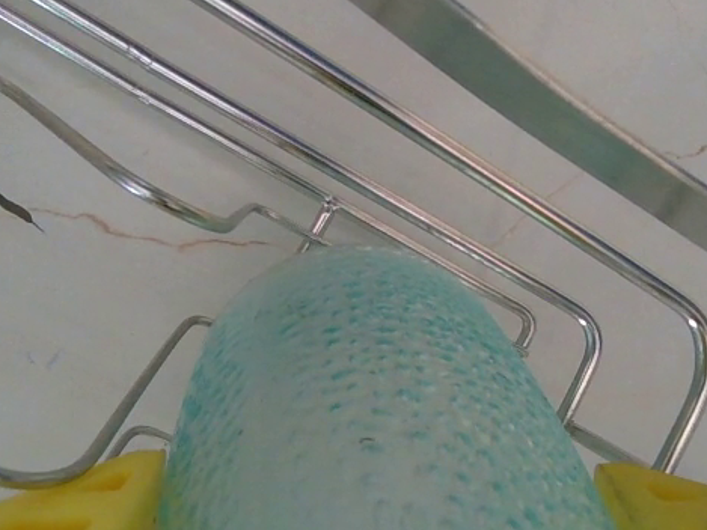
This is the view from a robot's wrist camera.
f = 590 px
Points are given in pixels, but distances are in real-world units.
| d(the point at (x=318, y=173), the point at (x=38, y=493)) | 11.1 centimetres. |
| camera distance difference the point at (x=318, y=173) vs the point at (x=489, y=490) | 10.4 centimetres. |
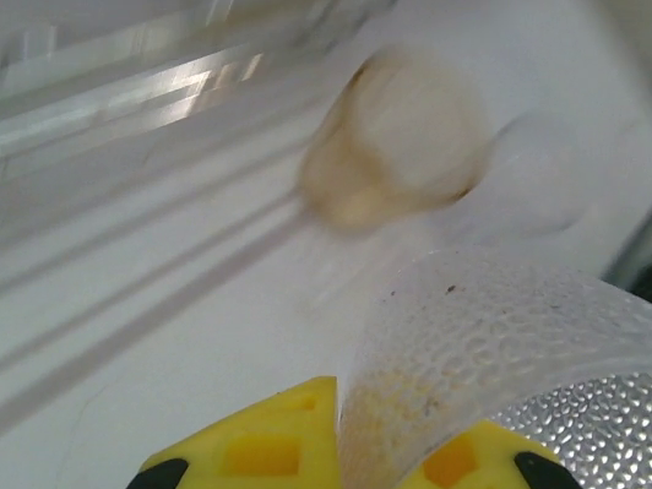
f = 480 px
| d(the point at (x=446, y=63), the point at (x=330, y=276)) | 19.4 centimetres. |
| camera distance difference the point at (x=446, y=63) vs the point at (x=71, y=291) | 14.0 centimetres. |
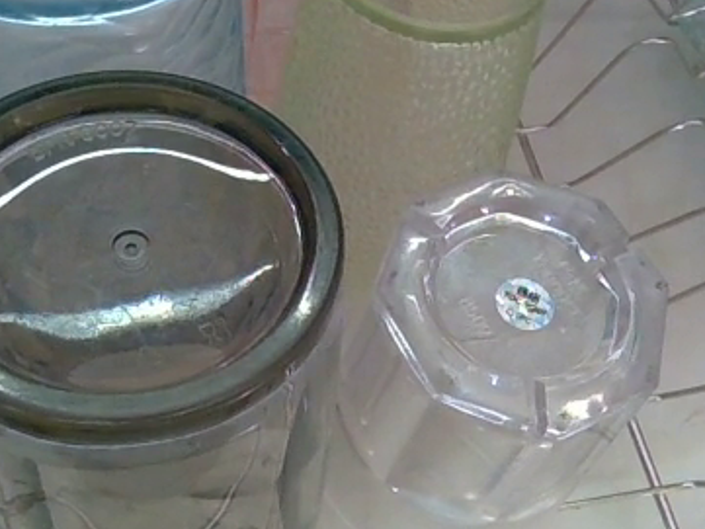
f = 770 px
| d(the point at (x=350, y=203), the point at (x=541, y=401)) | 7.6 centimetres. |
